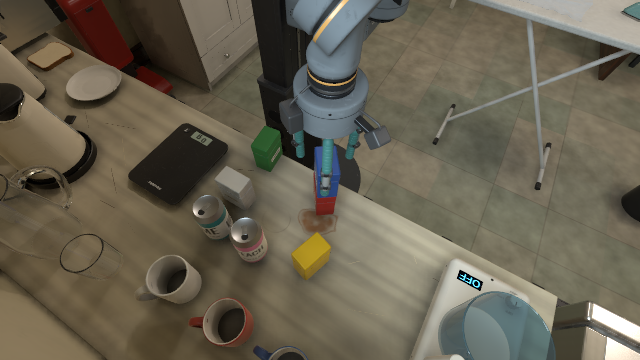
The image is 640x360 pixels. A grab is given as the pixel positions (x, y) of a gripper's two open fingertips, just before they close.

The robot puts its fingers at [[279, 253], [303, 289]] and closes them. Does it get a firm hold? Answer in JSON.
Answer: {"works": false, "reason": "slips"}

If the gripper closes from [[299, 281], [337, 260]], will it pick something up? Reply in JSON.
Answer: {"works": false, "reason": "slips"}

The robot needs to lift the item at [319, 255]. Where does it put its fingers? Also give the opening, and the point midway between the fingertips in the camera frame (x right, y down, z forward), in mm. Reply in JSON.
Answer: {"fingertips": [[301, 239], [319, 273]], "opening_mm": 82, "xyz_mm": [-21, 160, 653]}

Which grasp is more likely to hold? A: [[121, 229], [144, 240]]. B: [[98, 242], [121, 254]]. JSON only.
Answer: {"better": "B", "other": "misses"}

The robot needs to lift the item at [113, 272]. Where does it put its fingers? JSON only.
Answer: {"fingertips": [[83, 281], [115, 243]]}

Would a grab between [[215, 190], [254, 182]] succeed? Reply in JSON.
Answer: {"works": true}

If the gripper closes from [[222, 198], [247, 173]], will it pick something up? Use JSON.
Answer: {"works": true}

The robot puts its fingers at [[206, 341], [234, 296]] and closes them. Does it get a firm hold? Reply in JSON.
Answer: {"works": true}

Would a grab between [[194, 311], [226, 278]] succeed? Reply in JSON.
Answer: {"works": false, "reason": "misses"}

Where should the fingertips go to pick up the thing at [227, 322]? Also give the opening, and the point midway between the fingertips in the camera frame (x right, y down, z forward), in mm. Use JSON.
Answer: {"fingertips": [[209, 344], [235, 297]], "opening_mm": 90, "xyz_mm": [-184, 265, 588]}

